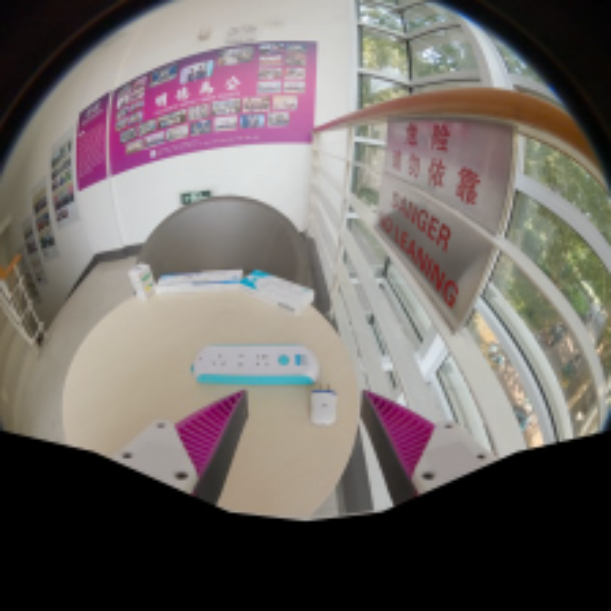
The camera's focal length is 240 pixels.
Q1. Along the viewing direction, how far away is the point at <317, 265>?
A1. 5.2 feet

Q2. What is the direct line distance between the point at <249, 107> and the point at <317, 265>?
A2. 5.1 feet

Q3. Give an estimate of the distance between the point at <143, 178> and the point at <230, 263>.
A3. 6.0 feet

Q4. What's the extra depth of the point at <369, 200> beyond the point at <429, 203>?
A4. 6.5 feet

